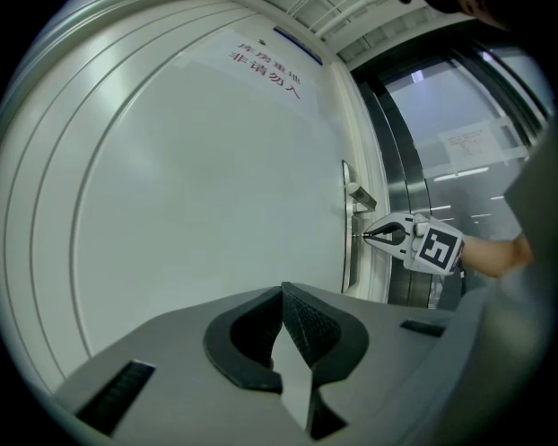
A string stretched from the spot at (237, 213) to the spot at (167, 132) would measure 0.129 m.
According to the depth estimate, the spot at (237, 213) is 0.156 m from the camera.
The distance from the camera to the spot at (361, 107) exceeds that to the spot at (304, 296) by 0.351 m.
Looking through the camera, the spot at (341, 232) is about 0.286 m away.
